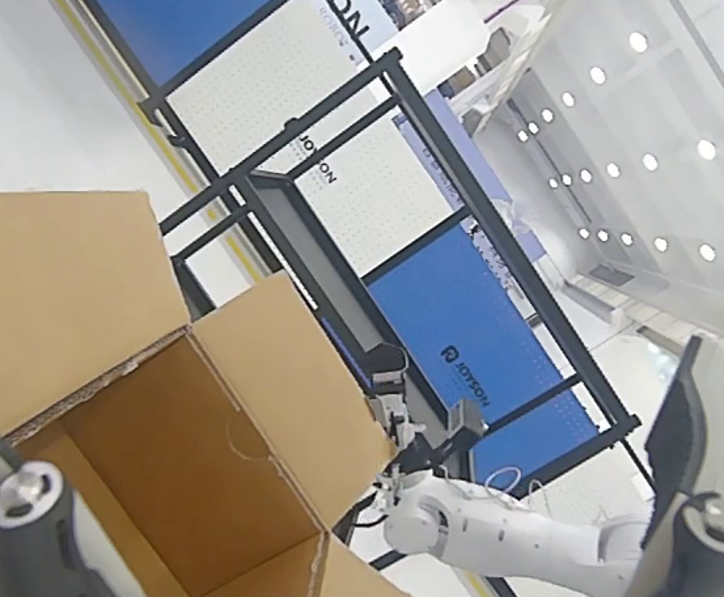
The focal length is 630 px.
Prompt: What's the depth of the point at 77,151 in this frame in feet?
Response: 7.8 ft

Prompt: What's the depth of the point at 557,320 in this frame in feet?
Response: 3.8 ft

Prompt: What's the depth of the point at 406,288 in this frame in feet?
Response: 10.7 ft

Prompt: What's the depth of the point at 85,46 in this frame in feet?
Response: 10.1 ft

